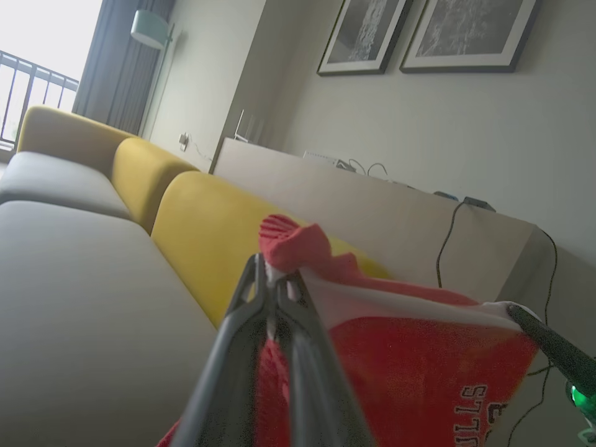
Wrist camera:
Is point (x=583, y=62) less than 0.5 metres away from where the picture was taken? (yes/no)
No
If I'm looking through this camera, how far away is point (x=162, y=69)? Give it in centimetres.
290.7 centimetres
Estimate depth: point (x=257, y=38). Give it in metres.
1.751 metres
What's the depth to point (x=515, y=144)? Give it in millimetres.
1020 millimetres
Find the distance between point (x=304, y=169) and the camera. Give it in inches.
49.4 inches
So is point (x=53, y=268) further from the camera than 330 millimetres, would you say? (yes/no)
Yes
